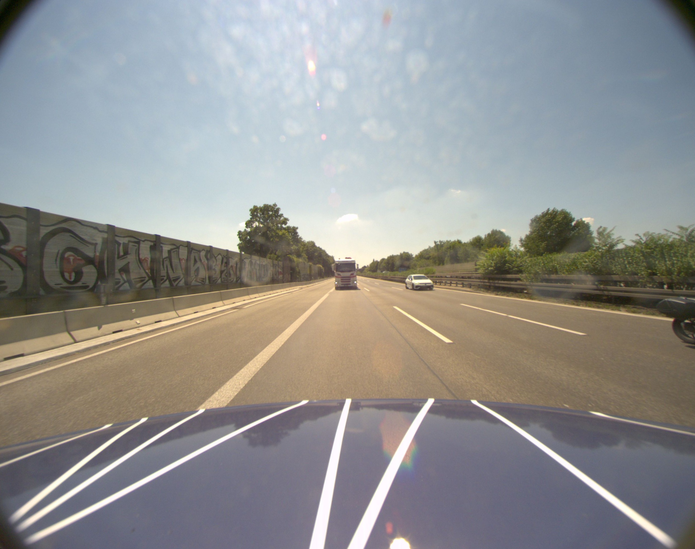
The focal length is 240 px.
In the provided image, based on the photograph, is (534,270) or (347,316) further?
(534,270)

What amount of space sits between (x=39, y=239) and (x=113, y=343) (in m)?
3.27

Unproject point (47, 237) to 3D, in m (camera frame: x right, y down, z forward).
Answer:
(-8.04, -1.05, 6.51)

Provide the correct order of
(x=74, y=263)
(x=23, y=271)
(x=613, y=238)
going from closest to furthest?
(x=23, y=271) → (x=74, y=263) → (x=613, y=238)

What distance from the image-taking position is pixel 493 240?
70.1 m

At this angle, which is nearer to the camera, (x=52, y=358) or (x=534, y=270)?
(x=52, y=358)

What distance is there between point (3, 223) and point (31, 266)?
1.07 meters

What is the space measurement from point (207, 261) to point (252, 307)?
3726 millimetres

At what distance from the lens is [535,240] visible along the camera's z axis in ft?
158

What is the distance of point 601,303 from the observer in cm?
622

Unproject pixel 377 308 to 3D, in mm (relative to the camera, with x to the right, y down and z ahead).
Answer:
(1411, 1563, 11998)

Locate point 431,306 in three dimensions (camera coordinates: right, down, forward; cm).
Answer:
(419, 149, 1241)

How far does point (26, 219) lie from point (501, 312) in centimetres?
1516

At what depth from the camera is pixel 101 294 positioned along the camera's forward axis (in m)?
6.90

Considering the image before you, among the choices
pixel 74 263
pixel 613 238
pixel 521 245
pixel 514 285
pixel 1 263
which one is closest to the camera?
pixel 1 263

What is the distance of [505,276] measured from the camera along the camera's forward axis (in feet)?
52.9

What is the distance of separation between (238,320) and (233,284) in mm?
8050

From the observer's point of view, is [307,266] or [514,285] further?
[307,266]

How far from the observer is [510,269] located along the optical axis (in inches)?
617

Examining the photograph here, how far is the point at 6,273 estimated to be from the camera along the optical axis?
566cm

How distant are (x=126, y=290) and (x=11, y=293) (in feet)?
9.86

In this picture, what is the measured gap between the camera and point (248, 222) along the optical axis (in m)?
36.1

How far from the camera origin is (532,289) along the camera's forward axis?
12.7 m
